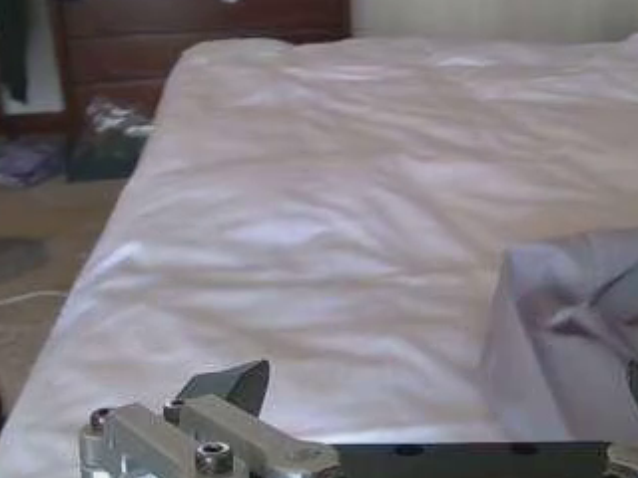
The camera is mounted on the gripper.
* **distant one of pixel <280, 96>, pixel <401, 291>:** pixel <280, 96>
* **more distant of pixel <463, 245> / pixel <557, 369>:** pixel <463, 245>
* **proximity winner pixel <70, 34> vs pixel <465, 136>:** pixel <465, 136>
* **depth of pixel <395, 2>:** 143.3 inches
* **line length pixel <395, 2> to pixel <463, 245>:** 124.9 inches
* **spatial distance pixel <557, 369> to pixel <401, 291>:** 7.3 inches
